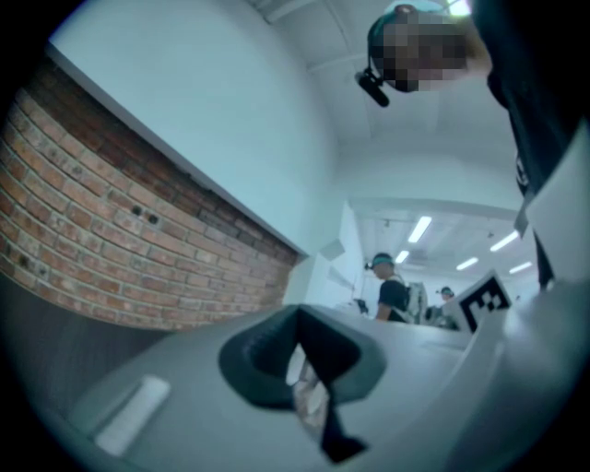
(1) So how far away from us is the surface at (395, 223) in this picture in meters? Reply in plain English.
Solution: 2.97 m, roughly.
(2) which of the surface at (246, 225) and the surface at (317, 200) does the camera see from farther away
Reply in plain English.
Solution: That would be the surface at (317, 200).
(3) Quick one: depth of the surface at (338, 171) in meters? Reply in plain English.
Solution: 1.58 m or so.
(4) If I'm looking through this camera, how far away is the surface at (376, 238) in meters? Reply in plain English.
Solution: About 3.90 m.
